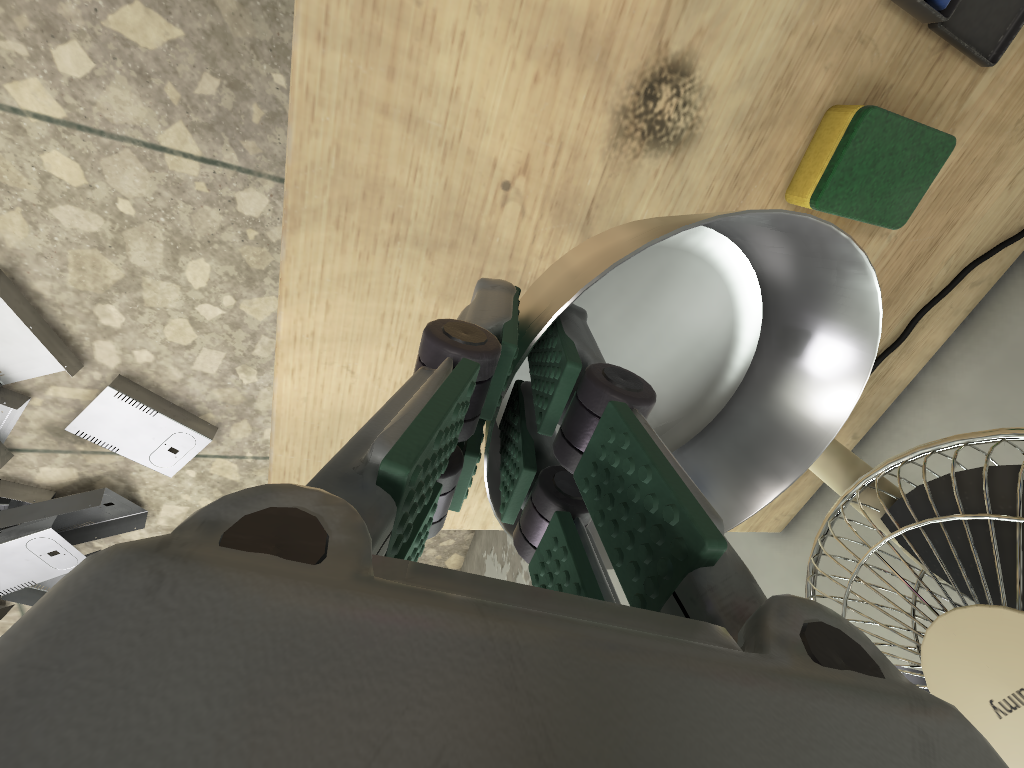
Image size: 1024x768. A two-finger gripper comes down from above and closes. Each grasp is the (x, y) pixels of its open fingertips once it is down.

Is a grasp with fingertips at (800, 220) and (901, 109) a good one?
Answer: Yes

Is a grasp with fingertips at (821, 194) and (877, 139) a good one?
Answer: No

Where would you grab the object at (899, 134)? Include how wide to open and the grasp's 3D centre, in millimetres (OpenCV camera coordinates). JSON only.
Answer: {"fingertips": [[822, 228], [893, 101]], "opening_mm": 87, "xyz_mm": [256, -160, 326]}

